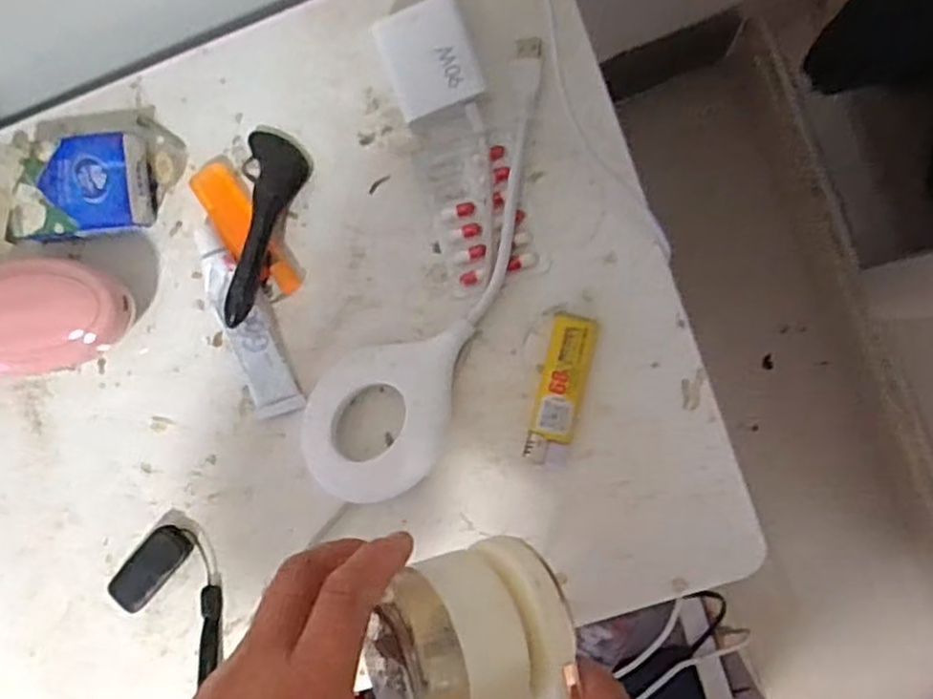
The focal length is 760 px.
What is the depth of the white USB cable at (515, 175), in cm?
41.2
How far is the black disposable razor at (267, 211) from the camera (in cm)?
42.3
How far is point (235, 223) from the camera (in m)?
0.42
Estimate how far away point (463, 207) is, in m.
0.41
